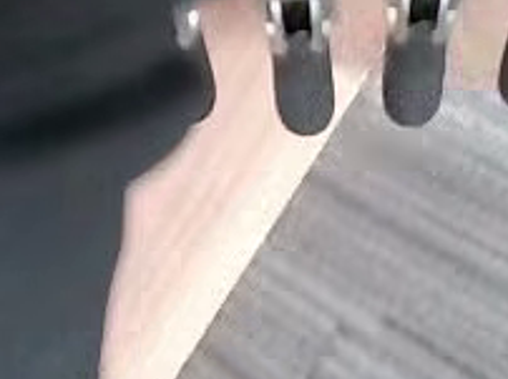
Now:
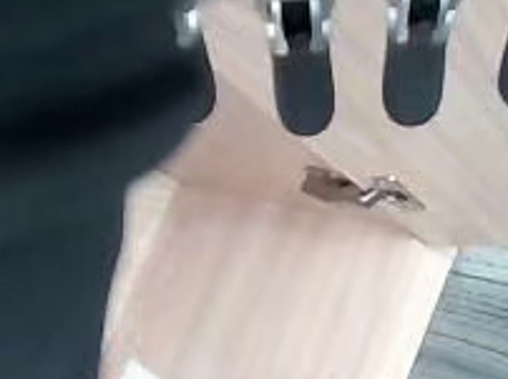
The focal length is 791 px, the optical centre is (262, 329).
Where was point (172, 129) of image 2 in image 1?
on the gripper
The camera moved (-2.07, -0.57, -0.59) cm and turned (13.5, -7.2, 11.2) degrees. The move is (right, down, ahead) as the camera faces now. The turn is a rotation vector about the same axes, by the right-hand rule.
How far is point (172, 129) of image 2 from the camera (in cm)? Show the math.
In image 1: it moves with the camera, so can't triangulate
Depth: about 6.8 cm
